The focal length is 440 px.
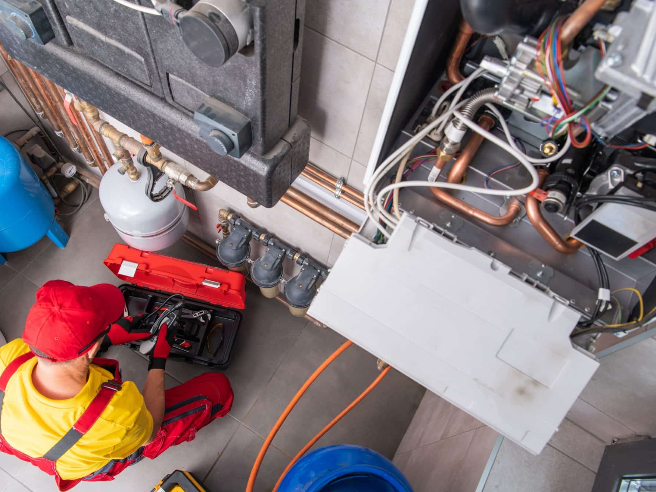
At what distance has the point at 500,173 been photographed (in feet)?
2.57

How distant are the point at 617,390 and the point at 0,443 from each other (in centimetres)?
175

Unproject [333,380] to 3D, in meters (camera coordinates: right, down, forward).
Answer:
(0.02, 0.55, 1.83)

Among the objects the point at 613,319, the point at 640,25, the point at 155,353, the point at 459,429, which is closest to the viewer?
the point at 640,25

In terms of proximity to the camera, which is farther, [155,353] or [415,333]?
[155,353]

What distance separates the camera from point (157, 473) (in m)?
1.65

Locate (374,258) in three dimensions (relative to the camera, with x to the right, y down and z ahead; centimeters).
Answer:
(8, 2, 75)

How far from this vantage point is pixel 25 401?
1.15 m

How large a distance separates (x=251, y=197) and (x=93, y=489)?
137 centimetres

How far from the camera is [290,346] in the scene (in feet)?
6.17

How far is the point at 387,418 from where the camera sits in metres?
1.77

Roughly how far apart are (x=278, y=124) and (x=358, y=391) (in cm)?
130

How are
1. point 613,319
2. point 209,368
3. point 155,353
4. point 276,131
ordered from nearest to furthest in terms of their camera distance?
point 613,319 < point 276,131 < point 155,353 < point 209,368

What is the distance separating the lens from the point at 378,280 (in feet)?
2.47

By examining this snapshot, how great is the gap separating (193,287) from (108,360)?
14.8 inches

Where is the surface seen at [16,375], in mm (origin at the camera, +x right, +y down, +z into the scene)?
(-831, 346, 1181)

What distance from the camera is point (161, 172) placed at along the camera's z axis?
1456 mm

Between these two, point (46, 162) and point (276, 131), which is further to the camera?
point (46, 162)

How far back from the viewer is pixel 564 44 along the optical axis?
53 cm

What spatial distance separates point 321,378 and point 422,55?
144 centimetres

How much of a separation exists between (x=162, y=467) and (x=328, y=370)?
722mm

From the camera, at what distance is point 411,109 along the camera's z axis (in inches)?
31.9

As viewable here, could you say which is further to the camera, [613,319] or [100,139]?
[100,139]
